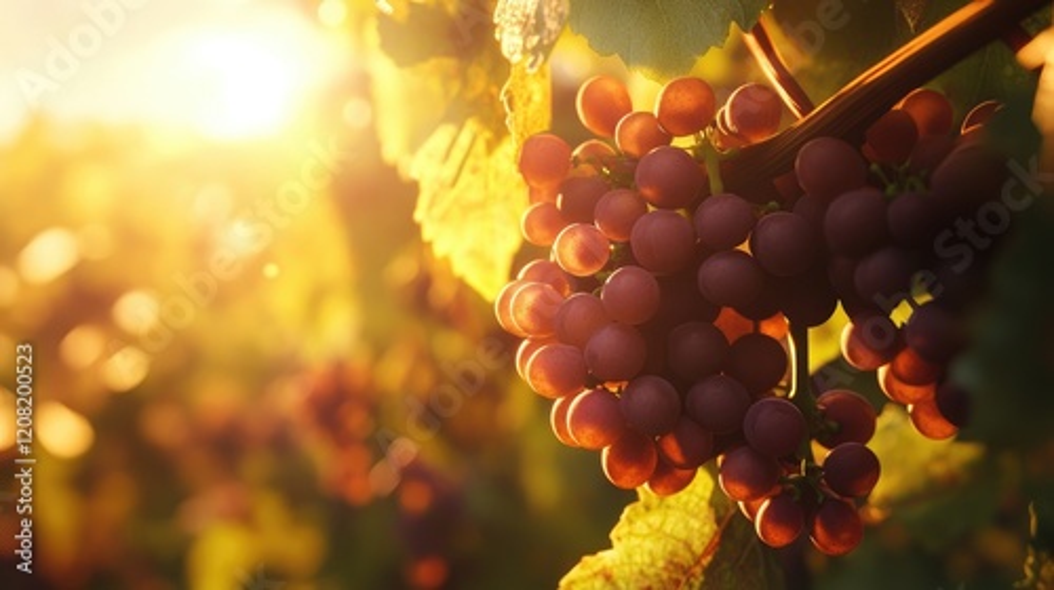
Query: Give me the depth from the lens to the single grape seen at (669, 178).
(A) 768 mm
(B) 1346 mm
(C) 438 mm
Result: C
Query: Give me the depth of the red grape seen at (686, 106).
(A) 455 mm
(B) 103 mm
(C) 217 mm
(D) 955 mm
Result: A
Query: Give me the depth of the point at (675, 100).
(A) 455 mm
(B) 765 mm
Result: A
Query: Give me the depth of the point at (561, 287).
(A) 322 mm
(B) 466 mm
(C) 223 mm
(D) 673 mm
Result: B
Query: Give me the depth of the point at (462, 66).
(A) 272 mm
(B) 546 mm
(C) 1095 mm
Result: B
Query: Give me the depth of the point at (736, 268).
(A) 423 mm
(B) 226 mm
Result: A
